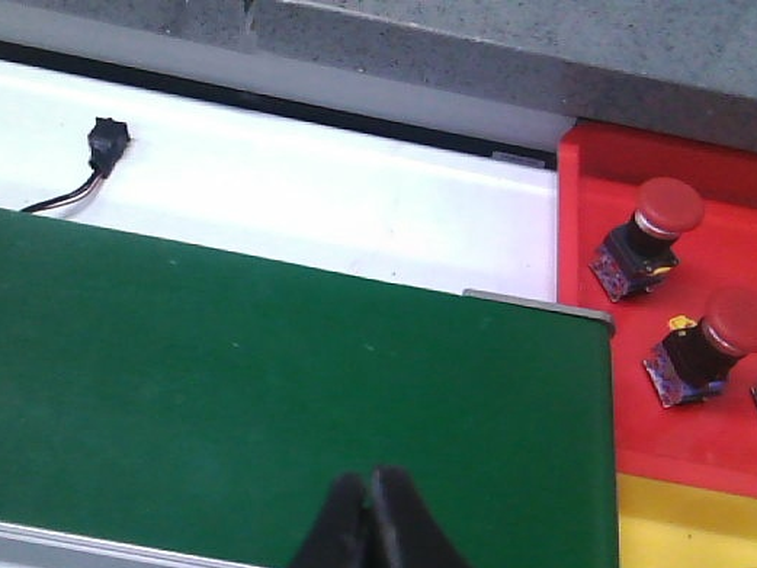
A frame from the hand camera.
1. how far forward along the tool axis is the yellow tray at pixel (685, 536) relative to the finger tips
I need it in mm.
Projected onto the approach axis, the distance from the fingertips to the yellow tray at pixel (685, 536) comes to 217 millimeters.
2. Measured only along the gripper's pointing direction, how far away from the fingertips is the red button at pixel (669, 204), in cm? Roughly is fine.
For the fingertips to be even with the red button at pixel (669, 204), the arm must advance 30 centimeters.
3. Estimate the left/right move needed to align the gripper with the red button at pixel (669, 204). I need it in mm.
With respect to the gripper tips, the lateral displacement of the red button at pixel (669, 204) is 162 millimeters to the right.
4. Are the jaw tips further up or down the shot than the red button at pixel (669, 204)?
In the shot, the jaw tips appear further down.
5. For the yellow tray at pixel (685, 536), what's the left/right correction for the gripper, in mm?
Seen from the wrist camera, the yellow tray at pixel (685, 536) is offset from the fingertips by 163 millimeters to the right.
